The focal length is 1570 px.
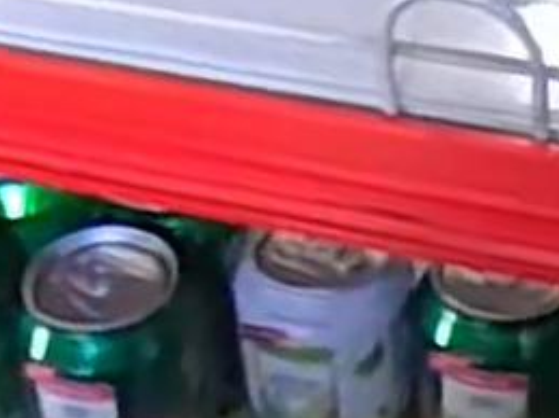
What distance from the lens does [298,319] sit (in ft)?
1.802

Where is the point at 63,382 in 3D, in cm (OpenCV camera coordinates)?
(-7.4, 5.9, 54.3)

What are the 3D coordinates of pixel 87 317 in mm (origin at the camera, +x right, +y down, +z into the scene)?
(-65, 37, 536)

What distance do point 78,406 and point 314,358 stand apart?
83 mm

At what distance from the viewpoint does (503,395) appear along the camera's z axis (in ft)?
1.754

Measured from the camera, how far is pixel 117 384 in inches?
21.88

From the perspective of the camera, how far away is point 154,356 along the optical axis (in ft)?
1.796

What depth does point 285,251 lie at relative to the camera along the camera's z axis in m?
0.557

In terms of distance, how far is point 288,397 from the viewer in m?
0.566

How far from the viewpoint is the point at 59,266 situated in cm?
56.2

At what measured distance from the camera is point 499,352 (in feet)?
1.765

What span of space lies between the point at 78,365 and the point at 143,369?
2.3 centimetres

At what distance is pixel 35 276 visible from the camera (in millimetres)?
557

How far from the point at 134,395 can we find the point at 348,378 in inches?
2.97

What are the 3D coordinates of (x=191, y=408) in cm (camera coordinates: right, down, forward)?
(-3.2, 7.3, 58.0)

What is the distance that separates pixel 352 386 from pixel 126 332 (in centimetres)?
8.4
